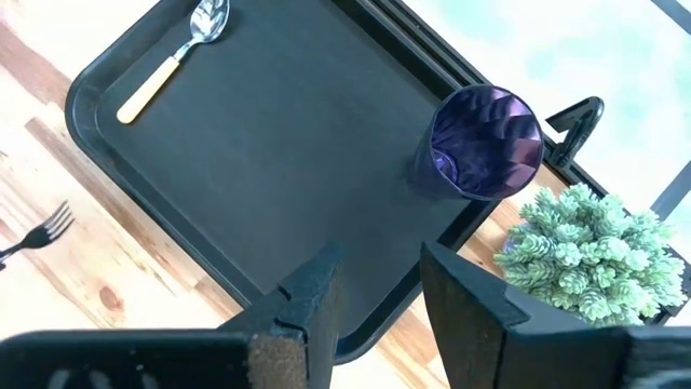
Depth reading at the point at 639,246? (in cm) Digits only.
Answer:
29.4
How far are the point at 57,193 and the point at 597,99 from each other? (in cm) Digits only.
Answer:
63.9
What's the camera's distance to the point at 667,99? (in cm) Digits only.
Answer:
133.8
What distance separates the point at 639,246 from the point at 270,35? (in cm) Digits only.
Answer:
44.7
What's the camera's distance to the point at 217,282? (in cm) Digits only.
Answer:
38.9
